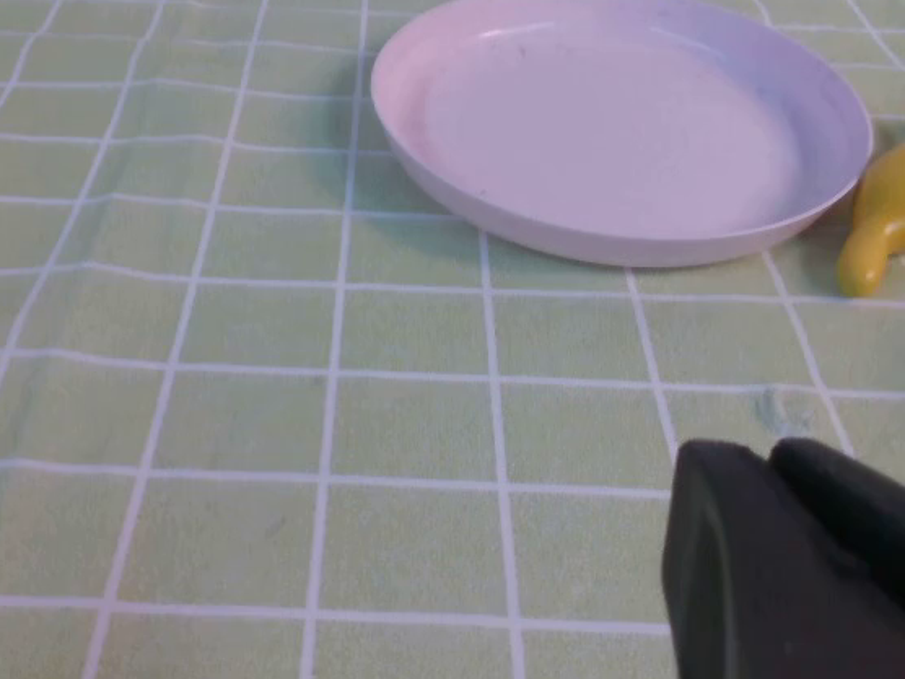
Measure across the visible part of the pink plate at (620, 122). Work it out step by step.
Real size ~ 18.0 cm
Edges: (371, 84), (864, 167)
Size in pixels = sqrt((864 - 371)**2 + (167 - 84)**2) = 500 px
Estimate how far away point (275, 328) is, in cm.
30.8
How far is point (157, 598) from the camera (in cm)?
23.6
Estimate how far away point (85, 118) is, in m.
0.396
